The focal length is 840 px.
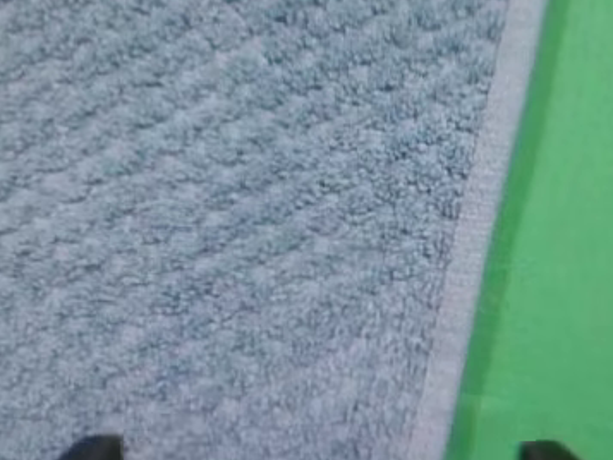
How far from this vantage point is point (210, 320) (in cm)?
17.6

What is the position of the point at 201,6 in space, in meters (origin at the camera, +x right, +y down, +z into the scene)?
(-0.022, -0.048, 0.184)

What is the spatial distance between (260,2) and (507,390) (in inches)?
3.88

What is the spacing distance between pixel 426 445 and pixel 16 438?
0.086m

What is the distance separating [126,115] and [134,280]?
3.5 cm

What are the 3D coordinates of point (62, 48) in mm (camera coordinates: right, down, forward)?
(-52, -39, 184)

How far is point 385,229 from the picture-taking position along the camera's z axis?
0.574 feet

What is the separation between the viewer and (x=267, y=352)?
0.175 m

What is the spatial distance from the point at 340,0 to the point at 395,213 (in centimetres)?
4.7

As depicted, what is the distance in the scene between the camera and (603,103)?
181 mm

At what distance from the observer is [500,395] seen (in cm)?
18.0

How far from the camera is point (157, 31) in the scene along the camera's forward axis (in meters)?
0.184

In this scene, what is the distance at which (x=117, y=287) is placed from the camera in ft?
0.579

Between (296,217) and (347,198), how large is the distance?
0.45 inches

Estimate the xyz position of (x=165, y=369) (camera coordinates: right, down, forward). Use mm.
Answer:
(-29, 29, 176)

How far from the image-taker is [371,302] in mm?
175

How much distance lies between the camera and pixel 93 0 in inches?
7.28

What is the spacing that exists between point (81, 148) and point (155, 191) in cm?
1.9
